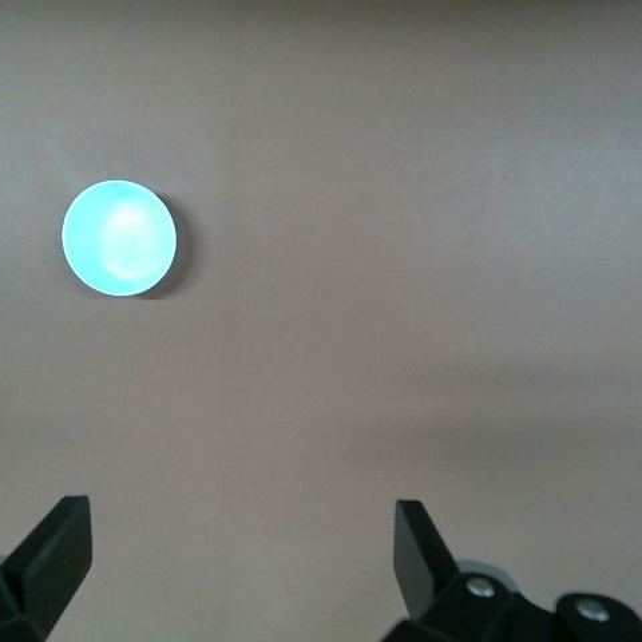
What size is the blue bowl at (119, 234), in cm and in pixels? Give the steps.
Real size ≈ 12.1 cm
Edges: (119, 181), (119, 294)
Size in the image = 294 - 181 = 113 px
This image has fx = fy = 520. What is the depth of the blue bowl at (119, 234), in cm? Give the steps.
Distance from the camera = focal length * real size / size in the image = 520 * 12.1 / 113 = 55.7 cm
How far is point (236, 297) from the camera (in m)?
0.590
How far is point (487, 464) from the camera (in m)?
0.610
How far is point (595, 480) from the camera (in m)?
0.611
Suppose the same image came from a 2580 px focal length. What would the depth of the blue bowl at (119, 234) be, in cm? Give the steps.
Distance from the camera = focal length * real size / size in the image = 2580 * 12.1 / 113 = 276.3 cm
